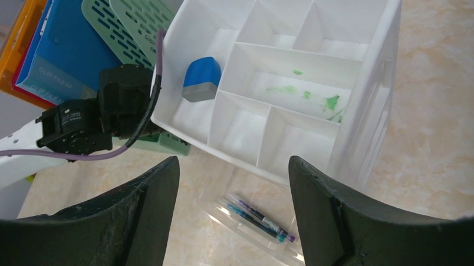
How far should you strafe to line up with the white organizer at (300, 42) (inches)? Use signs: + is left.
-2.3

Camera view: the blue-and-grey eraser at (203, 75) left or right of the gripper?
left

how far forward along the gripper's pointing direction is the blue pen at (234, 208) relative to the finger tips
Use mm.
107

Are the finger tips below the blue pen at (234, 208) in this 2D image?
no

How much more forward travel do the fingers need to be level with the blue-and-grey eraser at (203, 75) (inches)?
6.5

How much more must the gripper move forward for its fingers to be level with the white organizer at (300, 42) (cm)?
13.1

